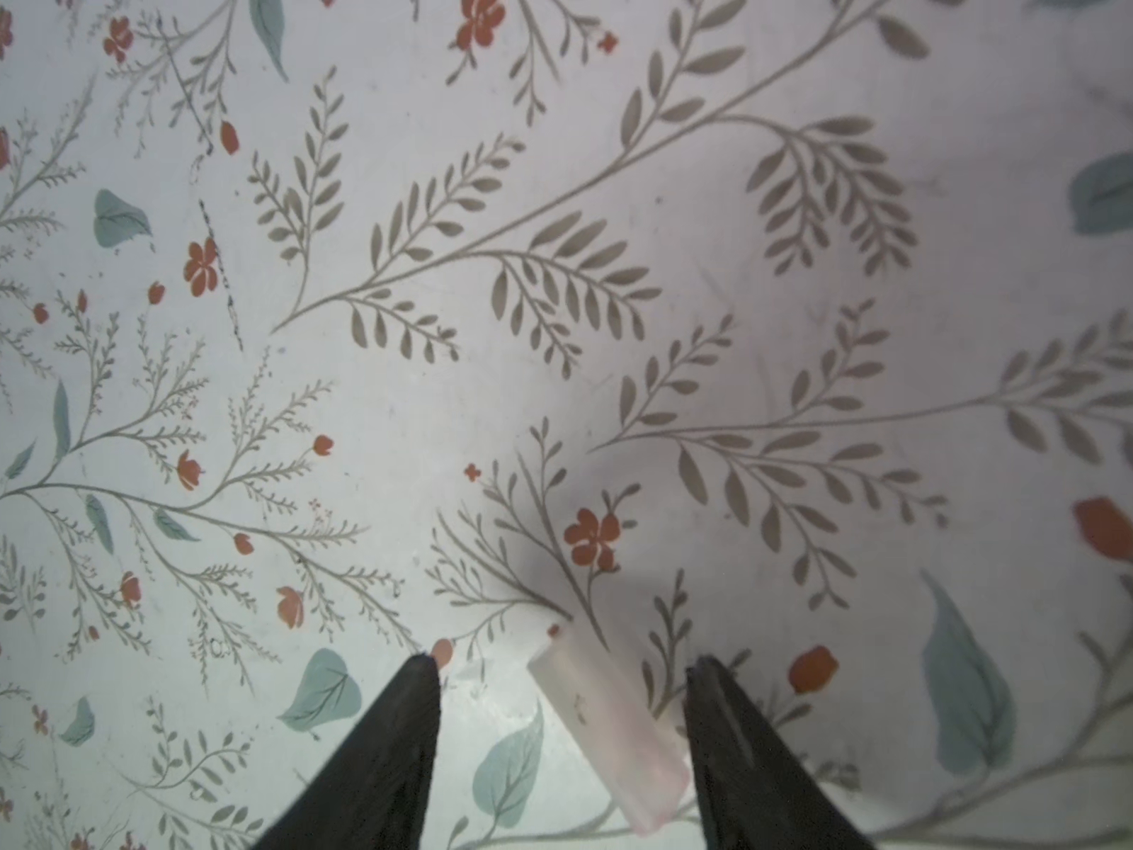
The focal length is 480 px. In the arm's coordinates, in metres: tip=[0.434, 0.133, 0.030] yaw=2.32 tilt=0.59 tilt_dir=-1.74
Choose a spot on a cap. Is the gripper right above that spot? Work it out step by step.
Cap: pixel (606, 727)
Spot straight below the gripper: (581, 650)
Gap right in the image ≈ 0.006 m
Gap up in the image ≈ -0.015 m
Image right, in the arm's axes = (cos(yaw), sin(yaw)) = (cos(2.32), sin(2.32)) = (-0.681, 0.732)
Image up, in the arm's axes = (-sin(yaw), cos(yaw)) = (-0.732, -0.681)
Move = gap right × image right + gap up × image up = 0.006 × (-0.681, 0.732) + (-0.015) × (-0.732, -0.681) = (0.007, 0.015) m
New position = tip + move = (0.434, 0.133) + (0.007, 0.015) = (0.441, 0.148) m
Distance to move = √(0.007² + 0.015²) = 0.017 m
Lined up (within 0.02 m)? 0.017 < 0.02, so yes
